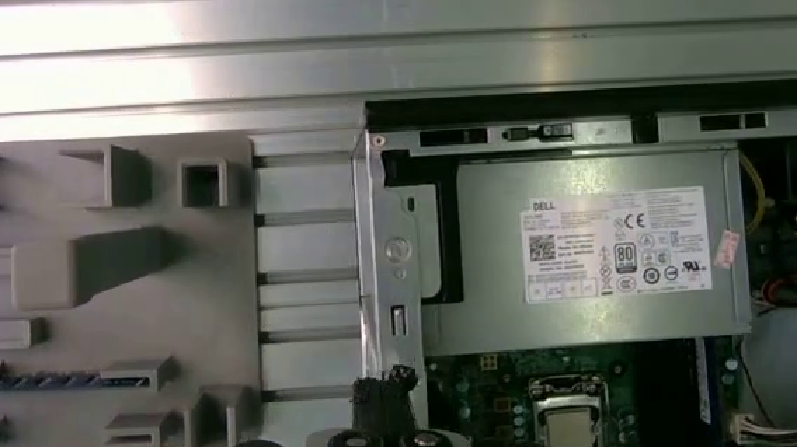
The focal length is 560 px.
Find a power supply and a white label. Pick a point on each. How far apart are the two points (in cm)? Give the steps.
Power supply: pixel (476, 299), depth ≈ 22.2 cm
White label: pixel (619, 244), depth ≈ 22.5 cm
Gap in the image plane ≈ 6.3 cm
Depth gap = 22.5 - 22.2 = 0.3 cm
Total distance = sqrt(gap in the image plane^2 + depth gap^2) = sqrt(6.3^2 + 0.3^2) = 6.3 cm
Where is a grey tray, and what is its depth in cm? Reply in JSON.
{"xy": [216, 304], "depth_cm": 37.0}
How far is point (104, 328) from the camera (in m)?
0.367
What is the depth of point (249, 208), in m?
0.372
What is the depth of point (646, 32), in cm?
38.6
